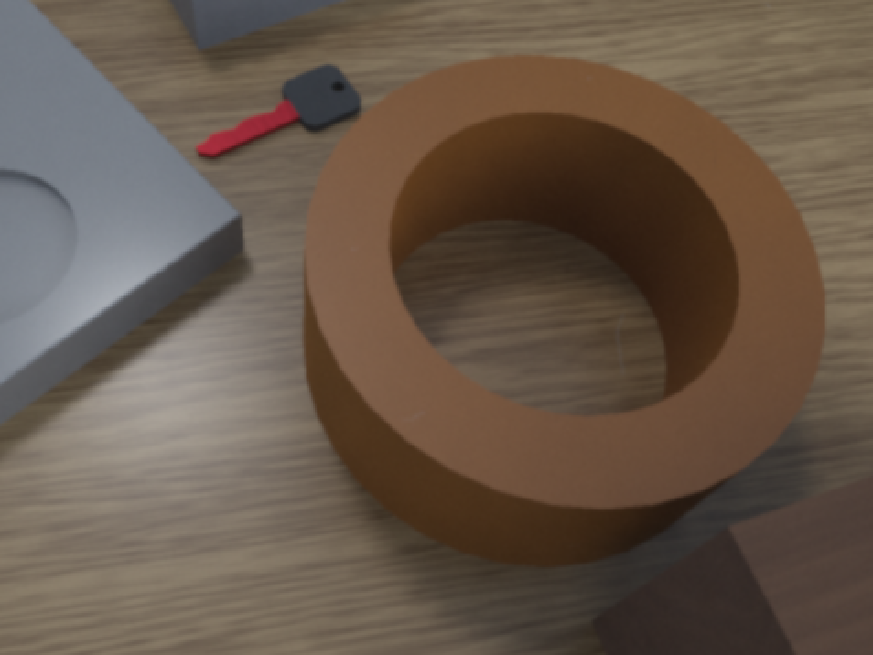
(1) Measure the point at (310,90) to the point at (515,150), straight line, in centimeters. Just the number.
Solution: 7.3
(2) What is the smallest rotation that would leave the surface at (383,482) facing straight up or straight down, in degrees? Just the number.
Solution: 90
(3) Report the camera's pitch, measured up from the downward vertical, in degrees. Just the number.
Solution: 27
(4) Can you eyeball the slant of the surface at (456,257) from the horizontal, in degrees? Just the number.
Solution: 0
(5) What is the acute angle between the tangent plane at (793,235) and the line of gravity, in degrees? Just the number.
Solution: 90
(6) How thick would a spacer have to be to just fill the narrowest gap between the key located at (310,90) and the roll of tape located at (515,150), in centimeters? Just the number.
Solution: 2.9
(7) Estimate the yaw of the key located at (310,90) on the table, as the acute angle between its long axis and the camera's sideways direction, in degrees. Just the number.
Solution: 34
